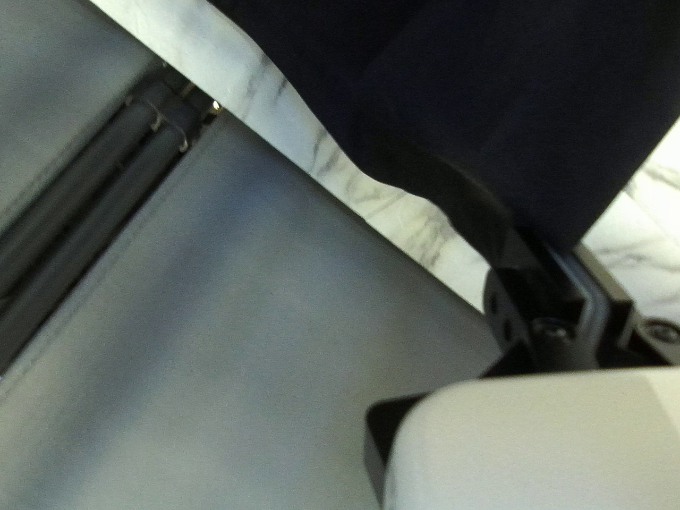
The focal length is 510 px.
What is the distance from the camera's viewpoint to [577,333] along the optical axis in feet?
0.39

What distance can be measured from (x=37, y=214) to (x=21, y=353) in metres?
0.08

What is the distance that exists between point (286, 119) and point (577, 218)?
228 mm

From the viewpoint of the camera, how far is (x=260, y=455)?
0.32m

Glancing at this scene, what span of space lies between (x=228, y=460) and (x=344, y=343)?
0.372 ft

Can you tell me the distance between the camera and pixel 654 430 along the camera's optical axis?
0.07 m

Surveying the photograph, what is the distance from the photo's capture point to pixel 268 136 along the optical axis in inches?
14.12

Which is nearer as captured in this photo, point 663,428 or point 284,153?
point 663,428

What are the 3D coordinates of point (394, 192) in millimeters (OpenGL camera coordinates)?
(37, 42, -356)

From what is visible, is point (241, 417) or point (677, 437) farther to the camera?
point (241, 417)

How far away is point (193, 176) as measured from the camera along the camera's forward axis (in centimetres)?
35.6

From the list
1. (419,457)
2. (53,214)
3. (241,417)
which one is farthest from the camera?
(241,417)

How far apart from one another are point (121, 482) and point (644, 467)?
28.5cm

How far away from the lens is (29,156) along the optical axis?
11.67 inches

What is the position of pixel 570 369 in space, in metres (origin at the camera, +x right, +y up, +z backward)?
(0.046, -0.023, -0.104)

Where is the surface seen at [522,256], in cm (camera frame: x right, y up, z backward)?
(4.9, 0.0, -14.2)

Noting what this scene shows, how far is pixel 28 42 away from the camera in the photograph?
313mm

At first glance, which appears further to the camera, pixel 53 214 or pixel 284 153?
pixel 284 153

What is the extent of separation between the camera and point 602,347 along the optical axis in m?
0.12

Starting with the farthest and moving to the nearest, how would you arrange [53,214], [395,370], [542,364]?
[395,370]
[53,214]
[542,364]

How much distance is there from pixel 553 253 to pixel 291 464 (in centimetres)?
25.0

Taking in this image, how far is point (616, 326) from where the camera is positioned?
0.391ft

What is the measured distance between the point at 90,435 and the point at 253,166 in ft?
0.68
